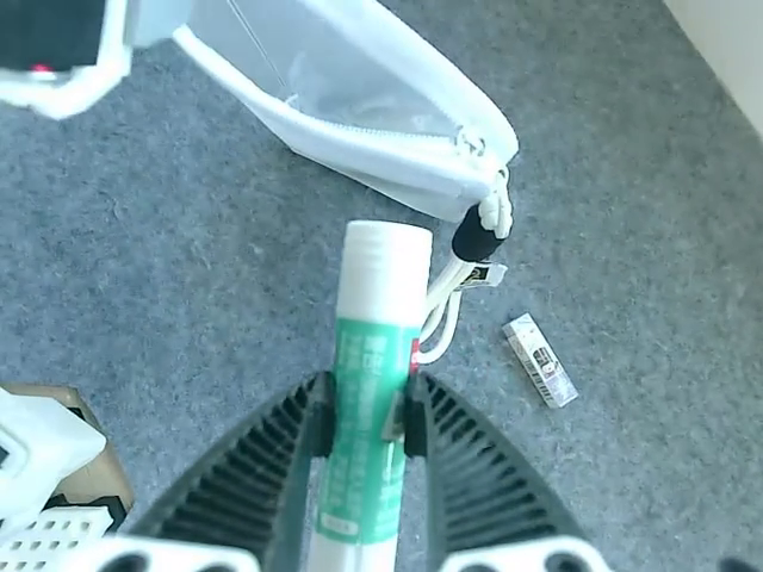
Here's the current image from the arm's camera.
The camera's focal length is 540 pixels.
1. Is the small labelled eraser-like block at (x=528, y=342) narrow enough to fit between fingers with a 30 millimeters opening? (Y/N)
Y
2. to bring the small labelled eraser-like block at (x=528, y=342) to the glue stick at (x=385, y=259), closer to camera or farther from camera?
closer
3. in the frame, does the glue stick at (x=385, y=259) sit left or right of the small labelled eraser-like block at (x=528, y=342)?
left
